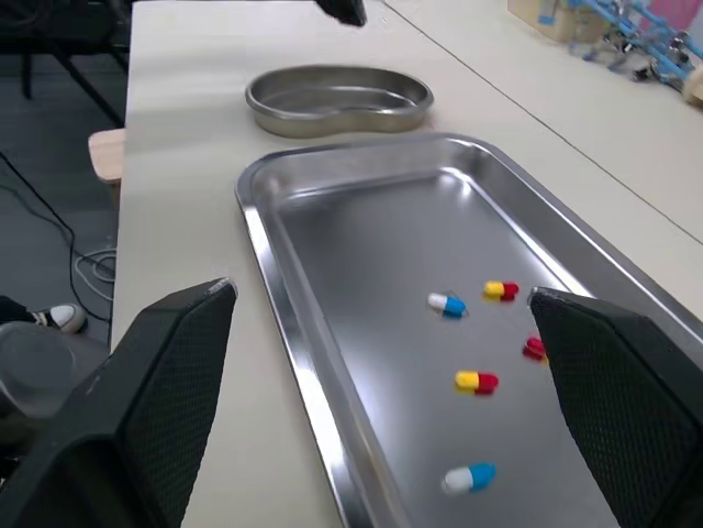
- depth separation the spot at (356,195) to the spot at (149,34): 228 mm
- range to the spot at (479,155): 344 mm
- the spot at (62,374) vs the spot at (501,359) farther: the spot at (62,374)
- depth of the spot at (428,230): 298 mm
